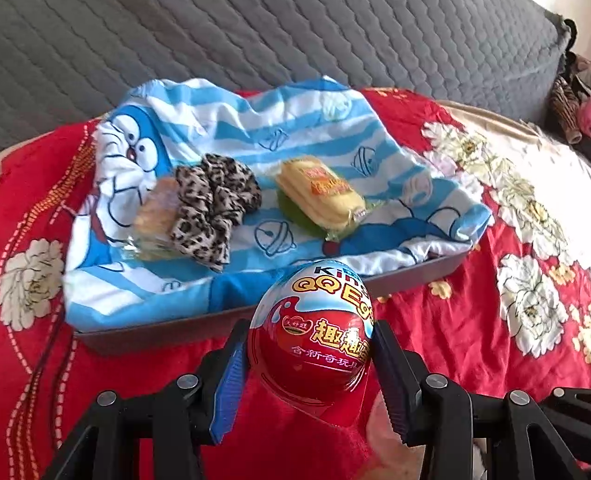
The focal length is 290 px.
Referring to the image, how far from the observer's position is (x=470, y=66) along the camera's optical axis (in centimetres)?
60.8

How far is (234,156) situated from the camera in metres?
0.306

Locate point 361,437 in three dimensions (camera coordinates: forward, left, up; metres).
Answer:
(0.142, -0.039, -0.120)

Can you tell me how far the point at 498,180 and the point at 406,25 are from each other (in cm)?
45.8

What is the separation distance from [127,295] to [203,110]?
20.6cm

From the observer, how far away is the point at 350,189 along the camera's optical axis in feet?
0.716

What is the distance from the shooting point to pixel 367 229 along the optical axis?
24.9cm

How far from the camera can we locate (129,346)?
156 millimetres

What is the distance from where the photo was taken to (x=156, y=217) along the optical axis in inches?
8.00

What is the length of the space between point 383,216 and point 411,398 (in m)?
0.211

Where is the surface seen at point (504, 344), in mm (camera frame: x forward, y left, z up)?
(178, -169, -85)

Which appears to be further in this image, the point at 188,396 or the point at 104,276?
the point at 104,276

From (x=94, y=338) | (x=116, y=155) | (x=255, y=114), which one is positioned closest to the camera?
(x=94, y=338)

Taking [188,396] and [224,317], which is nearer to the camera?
[188,396]

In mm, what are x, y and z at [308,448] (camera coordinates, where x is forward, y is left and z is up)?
(137, -5, -122)

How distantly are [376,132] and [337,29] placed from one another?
14.30 inches

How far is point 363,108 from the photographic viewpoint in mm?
306

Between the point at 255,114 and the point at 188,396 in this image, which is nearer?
the point at 188,396

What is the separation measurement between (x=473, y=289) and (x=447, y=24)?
2.346ft

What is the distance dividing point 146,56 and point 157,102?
0.906 feet

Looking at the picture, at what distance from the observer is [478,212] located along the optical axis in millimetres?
187

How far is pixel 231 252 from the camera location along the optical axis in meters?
0.223

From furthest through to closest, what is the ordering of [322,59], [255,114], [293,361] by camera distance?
[322,59]
[255,114]
[293,361]
